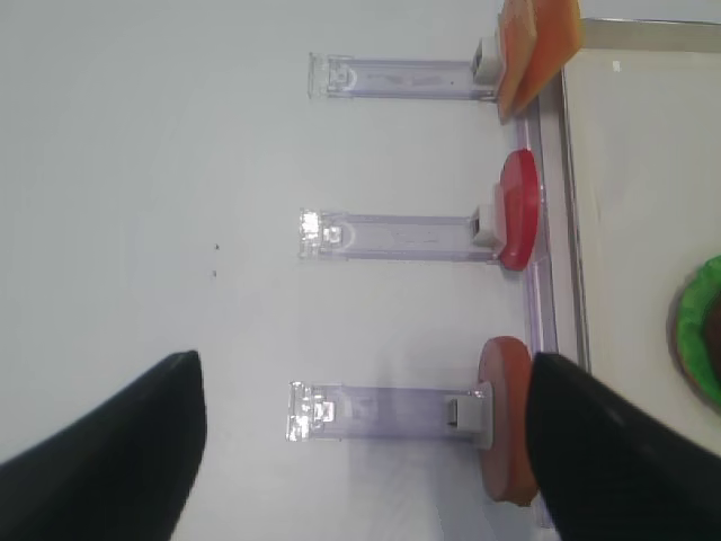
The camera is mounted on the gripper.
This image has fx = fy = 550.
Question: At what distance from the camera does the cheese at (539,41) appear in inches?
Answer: about 15.2 in

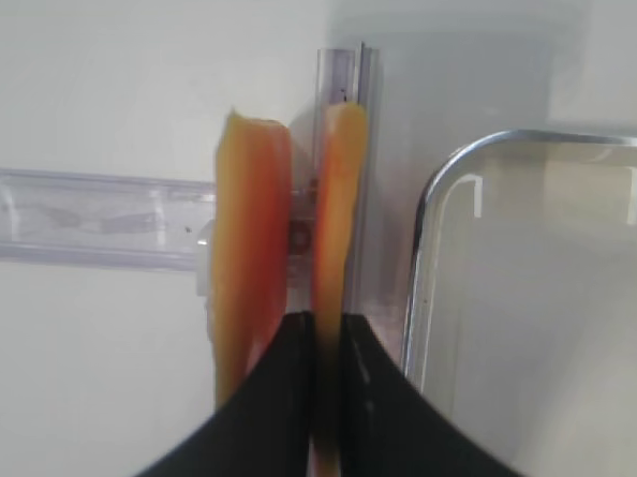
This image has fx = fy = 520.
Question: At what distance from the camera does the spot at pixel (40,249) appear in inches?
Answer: about 8.1 in

